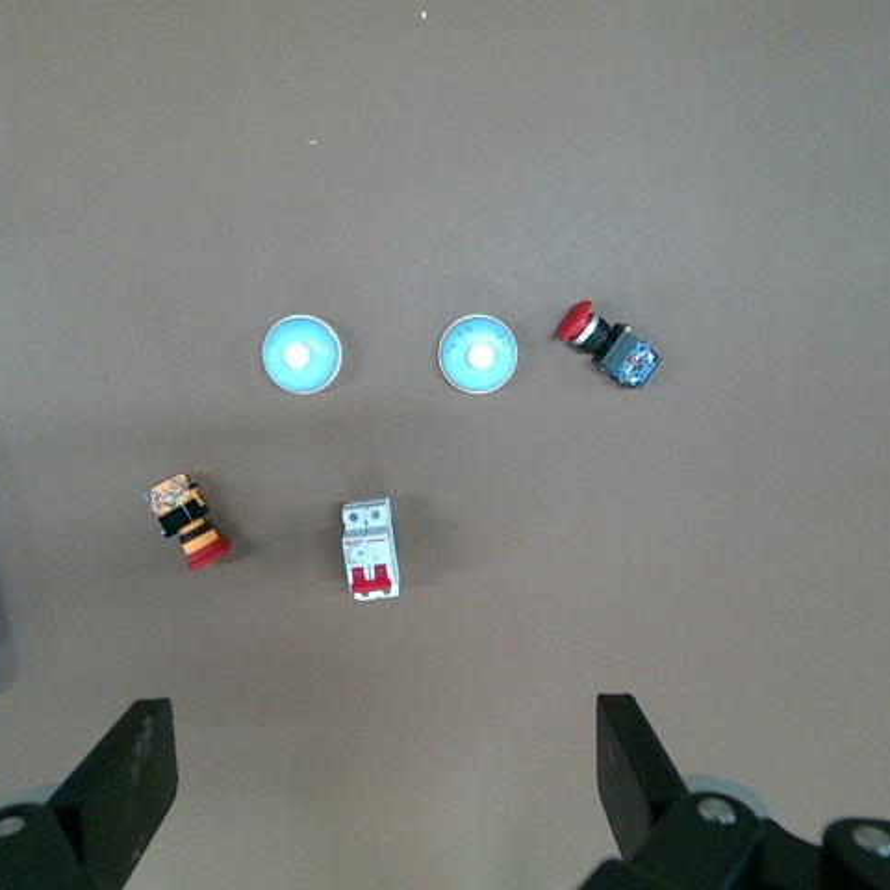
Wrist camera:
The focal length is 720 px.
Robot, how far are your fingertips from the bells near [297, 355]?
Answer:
around 43.0 cm
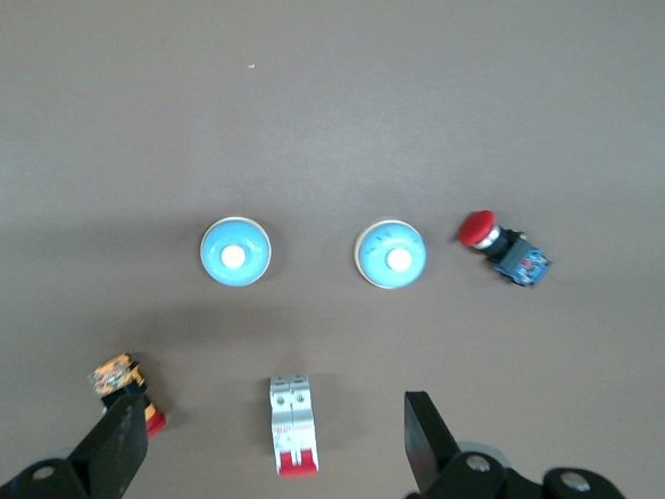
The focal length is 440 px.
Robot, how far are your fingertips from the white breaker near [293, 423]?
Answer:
around 22.4 cm
